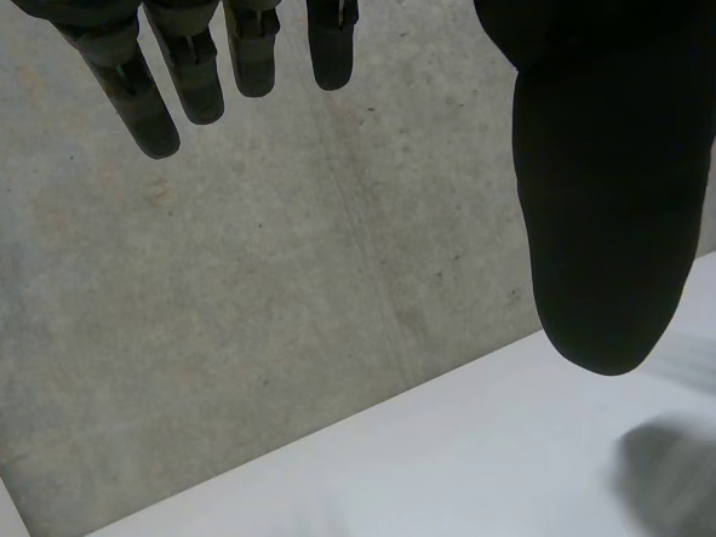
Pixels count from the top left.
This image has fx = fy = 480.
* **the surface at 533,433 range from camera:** 56.3 cm.
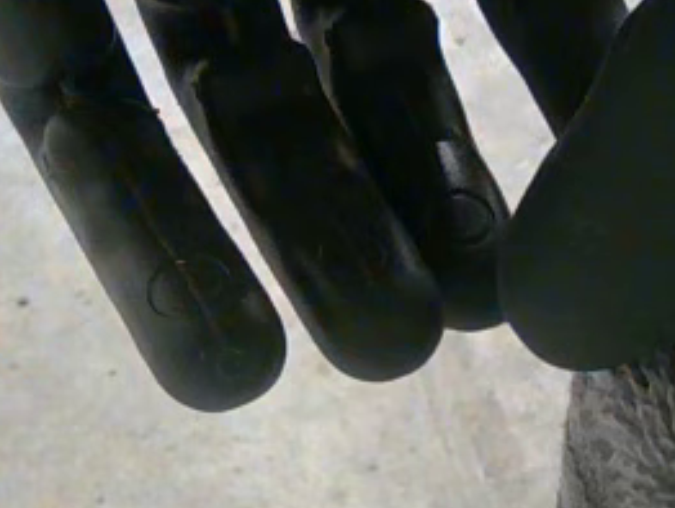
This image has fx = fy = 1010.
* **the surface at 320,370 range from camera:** 75.8 cm.
